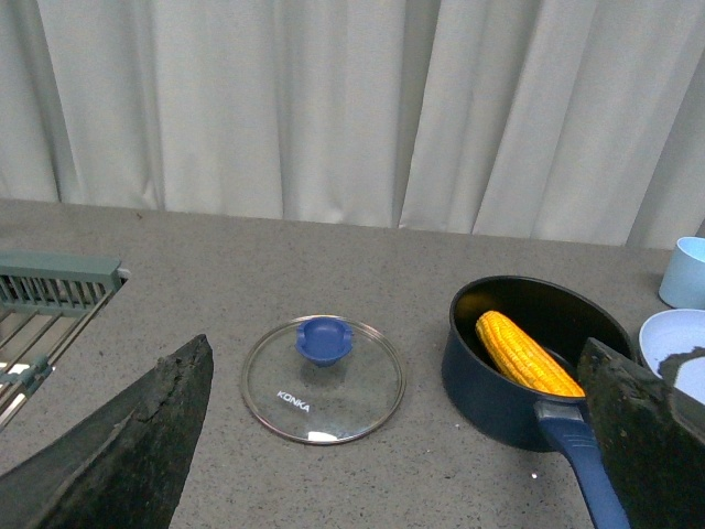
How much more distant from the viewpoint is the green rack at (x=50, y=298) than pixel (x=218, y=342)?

about 13.2cm

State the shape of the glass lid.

The glass lid is round.

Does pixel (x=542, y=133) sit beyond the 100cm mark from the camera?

no

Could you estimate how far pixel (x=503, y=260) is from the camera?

about 68.6cm

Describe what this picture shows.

Two dark gripper fingers reach over a speckled grey tabletop holding a glass lid with a blue knob, a dark blue pot with a corn cob in it, a grey-green rack, and a light blue cup and a pale dish, with a pale curtain behind.

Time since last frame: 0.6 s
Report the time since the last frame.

0.6 s

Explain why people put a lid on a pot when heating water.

A lid traps heat and steam, so the water boils faster.

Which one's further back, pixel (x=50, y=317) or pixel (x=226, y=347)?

pixel (x=50, y=317)

